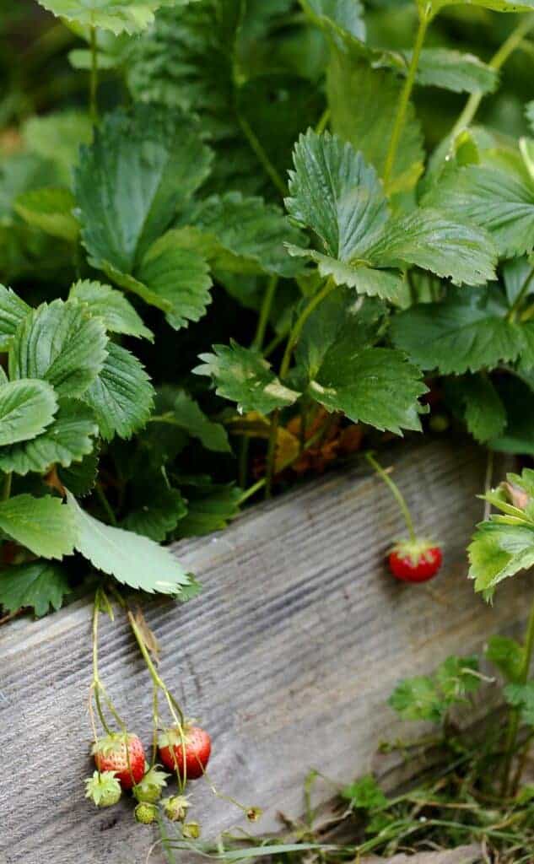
* **farther one between the cluster of strawberries and the trifoliate leaf at (136, 182):** trifoliate leaf
* **the ripe red strawberry at (121, 758) breadth (centimetres):** 2
* **the cluster of strawberries est. width (centimetres):** 4
* **viewer distance to the green stem at (404, 99) (centimetres):** 62
* **dist the trifoliate leaf at (136, 182) to the ripe red strawberry at (121, 758) (centimetres):** 24
